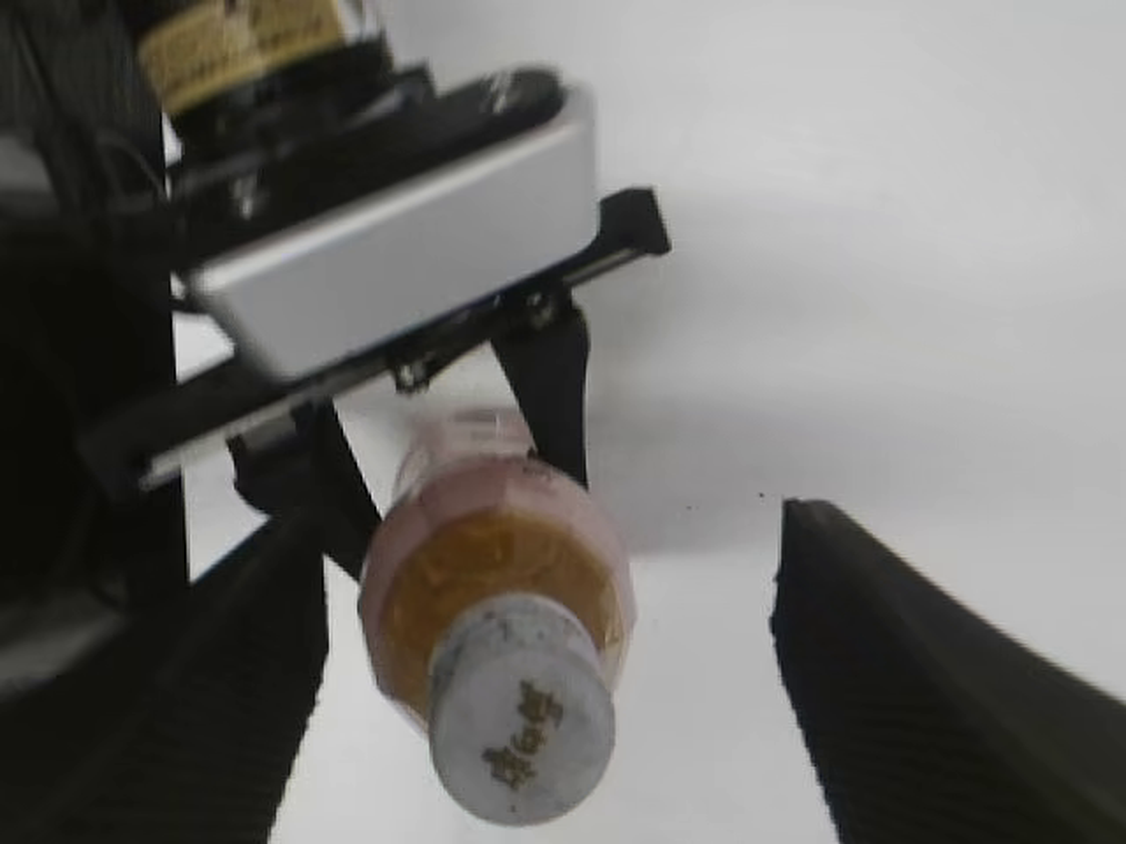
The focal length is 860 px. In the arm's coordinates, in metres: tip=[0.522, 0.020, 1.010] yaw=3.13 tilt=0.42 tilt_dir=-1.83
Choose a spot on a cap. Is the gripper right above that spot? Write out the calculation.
Cap: at (521, 732)
Where the gripper would land: (524, 506)
Error right in the image ≈ -0.004 m
Error up in the image ≈ -0.028 m
Image right, in the arm's axes = (cos(yaw), sin(yaw)) = (cos(3.13), sin(3.13)) = (-1.000, 0.012)
Image up, in the arm's axes = (-sin(yaw), cos(yaw)) = (-0.012, -1.000)
Move = error right × image right + error up × image up = -0.004 × (-1.000, 0.012) + (-0.028) × (-0.012, -1.000) = (0.004, 0.028) m
Goal = tip + move = (0.522, 0.020) + (0.004, 0.028) = (0.526, 0.048) m
Distance to move = √(0.004² + 0.028²) = 0.028 m
Lined up (within 0.02 m)? 0.028 ≥ 0.02, so no
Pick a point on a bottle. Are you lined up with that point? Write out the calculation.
Bottle: at (493, 561)
Where the gripper would land: (524, 506)
Error right in the image ≈ -0.007 m
Error up in the image ≈ -0.010 m
Image right, in the arm's axes = (cos(yaw), sin(yaw)) = (cos(3.13), sin(3.13)) = (-1.000, 0.012)
Image up, in the arm's axes = (-sin(yaw), cos(yaw)) = (-0.012, -1.000)
Move = error right × image right + error up × image up = -0.007 × (-1.000, 0.012) + (-0.010) × (-0.012, -1.000) = (0.007, 0.010) m
Goal = tip + move = (0.522, 0.020) + (0.007, 0.010) = (0.529, 0.030) m
Distance to move = √(0.007² + 0.010²) = 0.012 m
Lined up (within 0.02 m)? 0.012 < 0.02, so yes
